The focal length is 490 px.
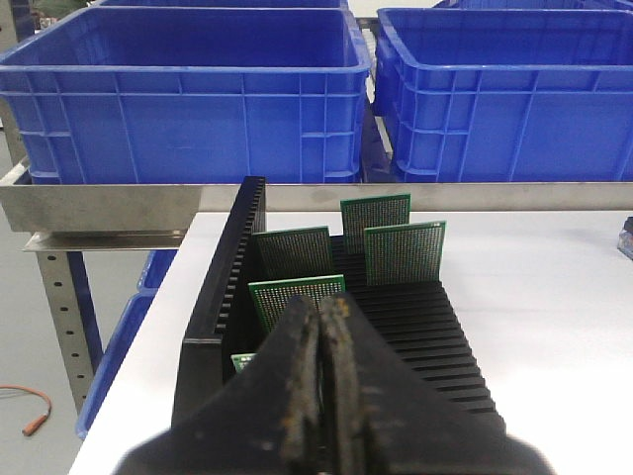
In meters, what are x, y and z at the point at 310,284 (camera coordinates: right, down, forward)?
(-0.005, 0.042, 0.306)

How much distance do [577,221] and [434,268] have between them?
0.960 feet

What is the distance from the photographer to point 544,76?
543mm

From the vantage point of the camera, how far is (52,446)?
1101 millimetres

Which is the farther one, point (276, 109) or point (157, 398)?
point (276, 109)

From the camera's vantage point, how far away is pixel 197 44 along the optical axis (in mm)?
791

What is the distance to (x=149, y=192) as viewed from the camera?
0.595 m

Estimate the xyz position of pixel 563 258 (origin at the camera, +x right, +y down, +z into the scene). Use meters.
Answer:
(0.258, 0.043, 0.515)

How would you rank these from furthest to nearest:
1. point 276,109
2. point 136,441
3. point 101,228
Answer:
point 101,228 > point 276,109 > point 136,441

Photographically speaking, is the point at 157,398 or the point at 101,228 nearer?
the point at 157,398

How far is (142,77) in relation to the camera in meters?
0.525

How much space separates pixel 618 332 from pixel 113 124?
54.2cm

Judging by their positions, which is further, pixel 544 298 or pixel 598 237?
pixel 598 237

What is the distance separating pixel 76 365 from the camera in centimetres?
85.3

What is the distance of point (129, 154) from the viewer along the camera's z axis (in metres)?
0.580

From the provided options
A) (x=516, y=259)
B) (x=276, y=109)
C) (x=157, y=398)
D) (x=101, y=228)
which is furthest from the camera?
(x=101, y=228)

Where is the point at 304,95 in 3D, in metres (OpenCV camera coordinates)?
(-0.015, -0.135, 0.542)

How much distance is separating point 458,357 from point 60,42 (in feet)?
2.082

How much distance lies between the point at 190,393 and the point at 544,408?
23.9 centimetres

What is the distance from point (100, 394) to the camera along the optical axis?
0.807 m

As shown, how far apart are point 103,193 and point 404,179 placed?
14.55 inches

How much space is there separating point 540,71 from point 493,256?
8.28 inches

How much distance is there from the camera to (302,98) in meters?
0.545
